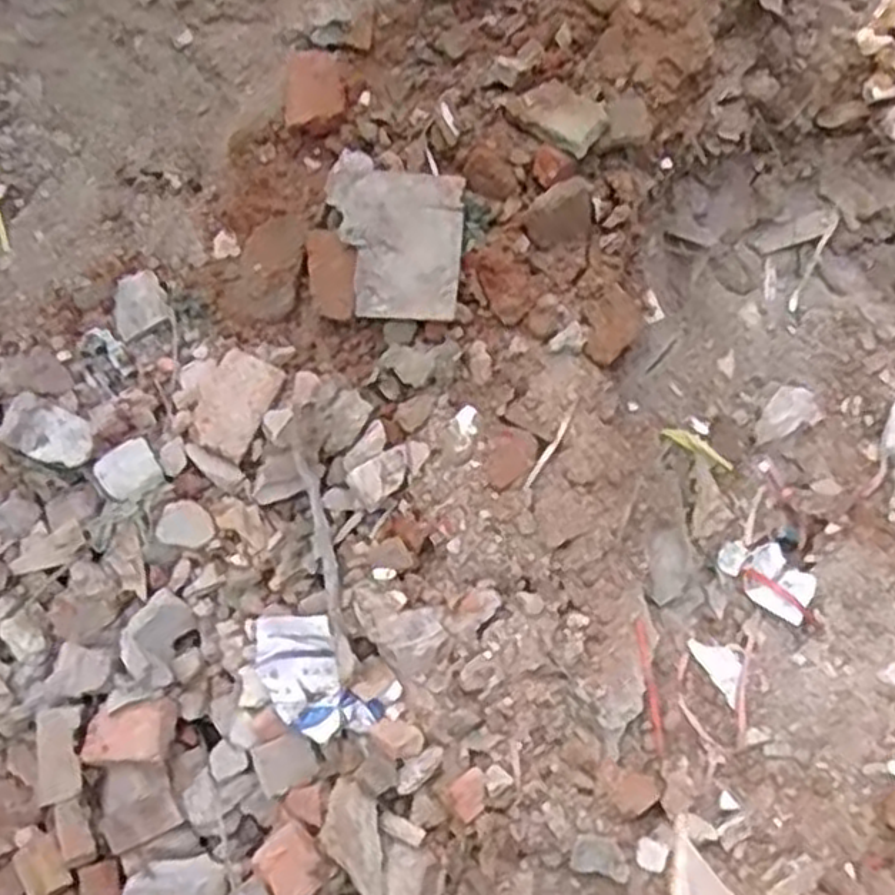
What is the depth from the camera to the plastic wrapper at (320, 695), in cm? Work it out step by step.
Edge pixels: (252, 621), (369, 729)
True size parallel to the image plane ≈ 20.0 cm
Size in the image = √((369 - 252)² + (729 - 621)²) = 159 px
Focal length ≈ 950 px
Depth = focal length · true size / size in the image = 950 · 20.0 / 159 = 119.5 cm
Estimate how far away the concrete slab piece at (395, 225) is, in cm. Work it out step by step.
Edge pixels: (360, 152), (360, 318)
True size parallel to the image plane ≈ 22.1 cm
Size in the image = 318 - 152 = 166 px
Depth = focal length · true size / size in the image = 950 · 22.1 / 166 = 126.5 cm
